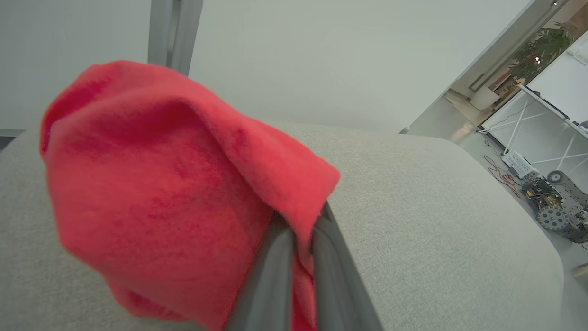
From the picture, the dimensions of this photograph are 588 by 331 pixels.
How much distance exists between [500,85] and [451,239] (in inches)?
167.91

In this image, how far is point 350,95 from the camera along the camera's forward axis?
0.761 metres

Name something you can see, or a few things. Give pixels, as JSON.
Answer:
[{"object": "red garment", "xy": [171, 186]}]

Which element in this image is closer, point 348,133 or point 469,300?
point 469,300

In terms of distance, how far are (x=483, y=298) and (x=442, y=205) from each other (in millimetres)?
143

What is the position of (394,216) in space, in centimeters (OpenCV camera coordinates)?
(13.2, 6.7, 30.6)

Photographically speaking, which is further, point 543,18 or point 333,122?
point 543,18

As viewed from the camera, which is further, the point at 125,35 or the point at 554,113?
the point at 554,113

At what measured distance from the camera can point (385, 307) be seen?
0.211m

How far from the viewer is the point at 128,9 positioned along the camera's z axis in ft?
1.245

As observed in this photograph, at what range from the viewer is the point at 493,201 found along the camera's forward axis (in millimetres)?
508

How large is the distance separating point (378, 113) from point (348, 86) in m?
0.243

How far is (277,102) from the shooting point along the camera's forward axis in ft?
2.206

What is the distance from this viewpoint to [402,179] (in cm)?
38.3

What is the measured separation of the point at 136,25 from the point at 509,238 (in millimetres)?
787

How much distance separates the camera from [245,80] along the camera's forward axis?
0.578 meters

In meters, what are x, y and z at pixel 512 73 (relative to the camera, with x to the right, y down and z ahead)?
(3.088, -1.298, 3.158)

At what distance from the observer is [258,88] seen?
61.0cm
